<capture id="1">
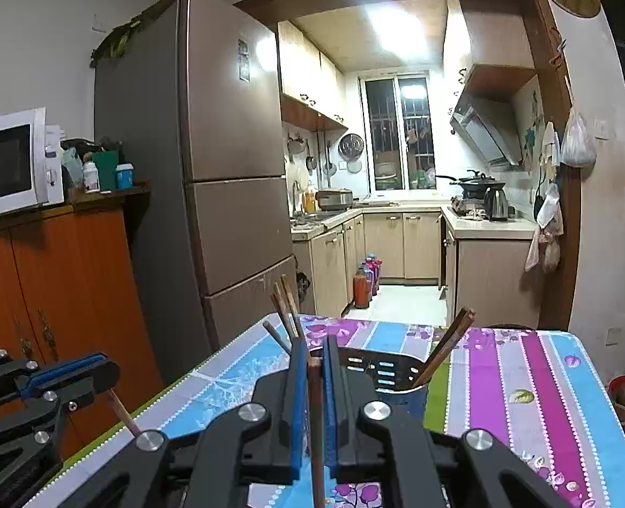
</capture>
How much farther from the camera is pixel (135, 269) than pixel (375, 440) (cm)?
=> 102.4 centimetres.
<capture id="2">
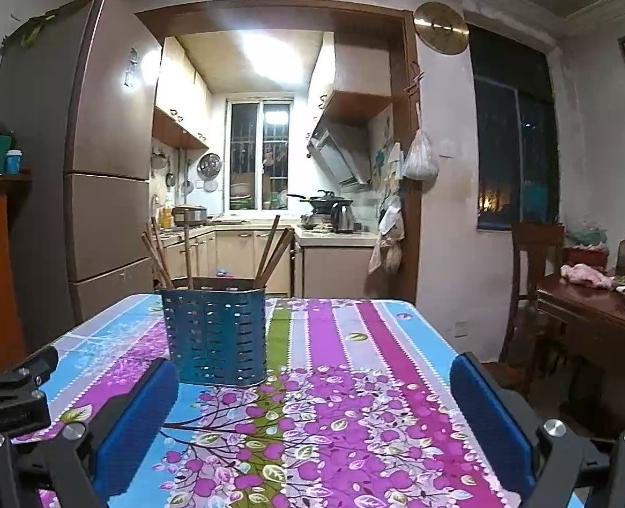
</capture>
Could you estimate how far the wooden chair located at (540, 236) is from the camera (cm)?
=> 163.8 centimetres.
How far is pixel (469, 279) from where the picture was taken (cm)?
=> 168.2 centimetres.
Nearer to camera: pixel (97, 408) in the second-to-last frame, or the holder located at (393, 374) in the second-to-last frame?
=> The holder located at (393, 374) in the second-to-last frame.
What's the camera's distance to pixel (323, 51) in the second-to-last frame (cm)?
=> 264.1 centimetres.
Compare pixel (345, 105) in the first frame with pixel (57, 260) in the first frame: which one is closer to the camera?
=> Pixel (57, 260) in the first frame.
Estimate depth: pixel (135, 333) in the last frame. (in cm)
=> 58.2 centimetres.
